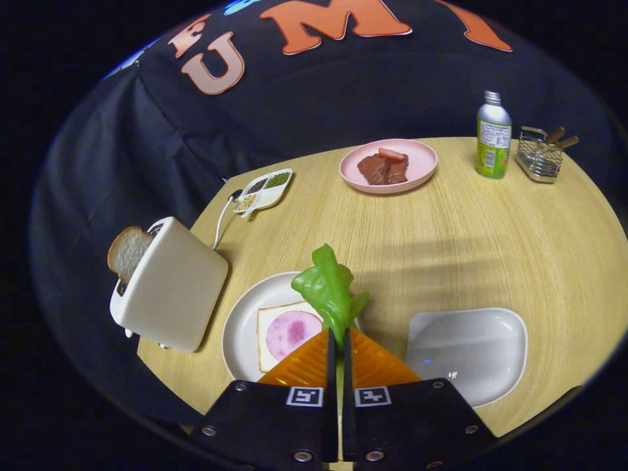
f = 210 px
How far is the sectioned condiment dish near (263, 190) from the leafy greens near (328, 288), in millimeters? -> 456 millimeters
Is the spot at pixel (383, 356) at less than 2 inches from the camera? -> no
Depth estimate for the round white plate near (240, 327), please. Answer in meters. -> 0.279 meters
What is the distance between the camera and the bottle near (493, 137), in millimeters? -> 207 millimeters
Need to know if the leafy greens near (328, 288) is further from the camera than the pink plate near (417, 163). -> no
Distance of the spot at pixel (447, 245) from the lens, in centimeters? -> 24.8 centimeters
